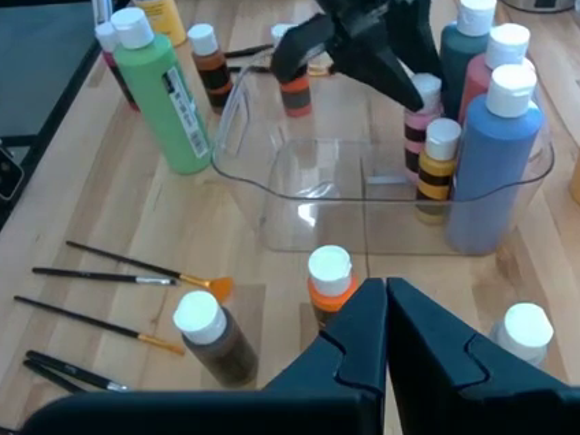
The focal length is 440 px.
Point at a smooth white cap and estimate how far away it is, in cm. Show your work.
Location: (330, 267)
Opposite edges: (329, 245), (329, 296)
Span in pixels = 296 - 245 = 51 px
Real span ≈ 3.2 cm
Distance = focal length × real span / span in pixels = 440 × 3.2 / 51 = 27.6 cm
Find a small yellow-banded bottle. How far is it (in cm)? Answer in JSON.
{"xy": [442, 130], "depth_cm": 34.0}
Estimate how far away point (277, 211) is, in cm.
35.3
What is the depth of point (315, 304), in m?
0.293
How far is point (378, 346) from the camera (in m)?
0.070
